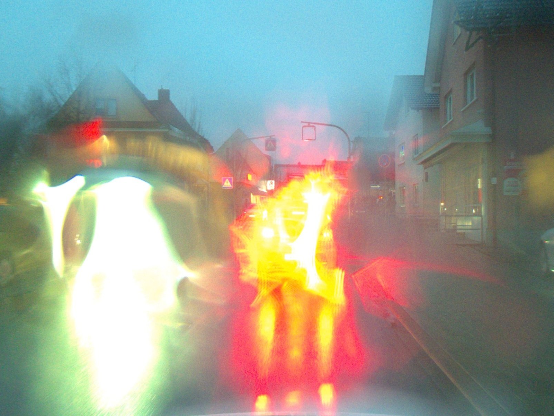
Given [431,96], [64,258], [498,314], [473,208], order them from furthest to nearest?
[431,96] → [473,208] → [64,258] → [498,314]

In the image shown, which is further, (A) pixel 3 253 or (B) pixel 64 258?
(B) pixel 64 258

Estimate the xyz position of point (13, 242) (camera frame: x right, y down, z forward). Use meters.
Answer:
(-4.95, 0.62, 10.50)

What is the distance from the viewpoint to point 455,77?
23663 millimetres

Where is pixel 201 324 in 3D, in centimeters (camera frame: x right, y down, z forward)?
(-97, 143, 721)

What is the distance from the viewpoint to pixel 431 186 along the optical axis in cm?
3125

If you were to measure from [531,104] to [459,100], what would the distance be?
4610mm

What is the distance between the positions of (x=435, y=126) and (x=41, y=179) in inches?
820

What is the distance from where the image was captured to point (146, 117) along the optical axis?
45.6m

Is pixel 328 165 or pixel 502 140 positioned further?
pixel 328 165

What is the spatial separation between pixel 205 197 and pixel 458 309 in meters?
40.6

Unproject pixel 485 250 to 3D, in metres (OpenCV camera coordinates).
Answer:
(6.14, 1.20, 16.49)

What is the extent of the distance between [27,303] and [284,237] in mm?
5201

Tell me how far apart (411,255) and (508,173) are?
3.40 metres

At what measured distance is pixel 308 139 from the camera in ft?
107

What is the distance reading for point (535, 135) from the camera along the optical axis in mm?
18311

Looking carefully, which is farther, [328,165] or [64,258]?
[328,165]

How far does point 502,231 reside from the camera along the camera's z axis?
18407mm

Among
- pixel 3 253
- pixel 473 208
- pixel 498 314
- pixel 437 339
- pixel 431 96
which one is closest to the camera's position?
pixel 437 339

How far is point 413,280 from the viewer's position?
35.9 feet

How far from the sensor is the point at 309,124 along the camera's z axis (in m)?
32.7

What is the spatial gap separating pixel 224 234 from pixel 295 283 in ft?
94.7

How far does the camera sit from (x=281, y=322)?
36.2 ft
